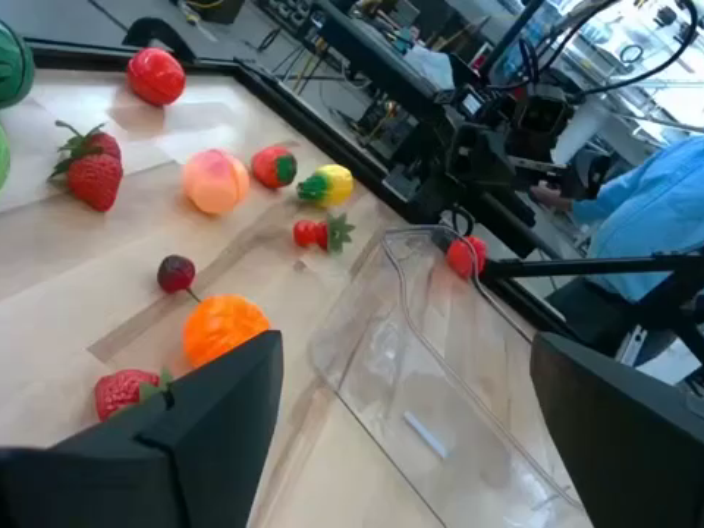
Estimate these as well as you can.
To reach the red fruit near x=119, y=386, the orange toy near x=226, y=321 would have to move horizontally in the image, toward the left.
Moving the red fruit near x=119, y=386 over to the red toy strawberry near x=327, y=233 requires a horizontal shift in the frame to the right.
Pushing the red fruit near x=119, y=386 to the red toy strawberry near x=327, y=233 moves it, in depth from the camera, farther
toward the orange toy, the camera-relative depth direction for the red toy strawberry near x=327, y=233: closer
